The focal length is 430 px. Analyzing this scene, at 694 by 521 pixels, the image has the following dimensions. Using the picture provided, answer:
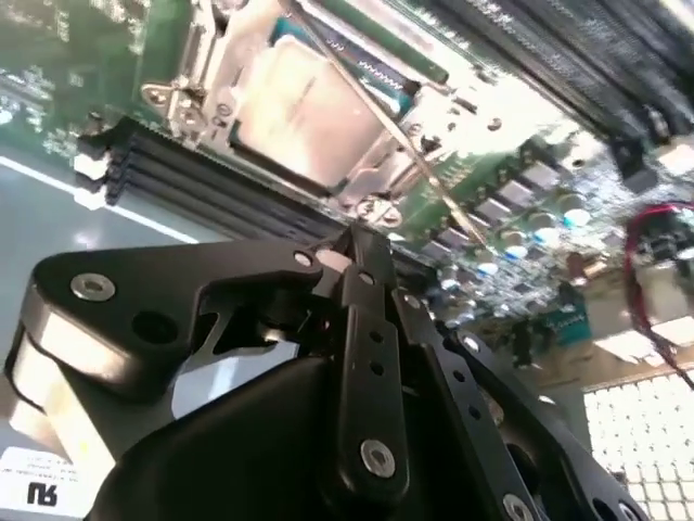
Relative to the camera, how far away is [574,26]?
10.4 cm

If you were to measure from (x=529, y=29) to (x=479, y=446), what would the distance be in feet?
0.32

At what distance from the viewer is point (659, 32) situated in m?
0.10

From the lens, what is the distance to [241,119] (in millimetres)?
134

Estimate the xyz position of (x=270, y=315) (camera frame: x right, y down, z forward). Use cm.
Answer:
(-1.9, 1.4, 10.7)

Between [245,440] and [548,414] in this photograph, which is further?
[548,414]

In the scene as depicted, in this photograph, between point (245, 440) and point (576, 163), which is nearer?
point (245, 440)

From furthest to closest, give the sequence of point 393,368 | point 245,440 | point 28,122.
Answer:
point 28,122 → point 393,368 → point 245,440

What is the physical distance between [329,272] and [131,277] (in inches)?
2.16

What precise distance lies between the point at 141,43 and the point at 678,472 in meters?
0.23

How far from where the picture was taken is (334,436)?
0.06 metres

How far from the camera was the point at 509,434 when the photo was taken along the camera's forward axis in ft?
0.32

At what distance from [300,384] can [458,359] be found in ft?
0.13

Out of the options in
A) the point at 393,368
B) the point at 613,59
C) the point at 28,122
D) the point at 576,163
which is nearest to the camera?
the point at 393,368

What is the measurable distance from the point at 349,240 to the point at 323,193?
2.6 cm

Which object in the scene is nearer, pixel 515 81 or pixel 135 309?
pixel 135 309

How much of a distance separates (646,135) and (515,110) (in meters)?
0.04

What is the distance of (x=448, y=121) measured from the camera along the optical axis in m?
0.12

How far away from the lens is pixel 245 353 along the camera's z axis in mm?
101

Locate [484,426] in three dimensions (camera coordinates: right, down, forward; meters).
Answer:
(0.025, 0.031, 0.078)

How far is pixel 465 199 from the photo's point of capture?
0.517ft

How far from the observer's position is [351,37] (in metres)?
0.11

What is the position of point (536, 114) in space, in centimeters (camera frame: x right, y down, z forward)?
(5.6, -4.3, 12.5)
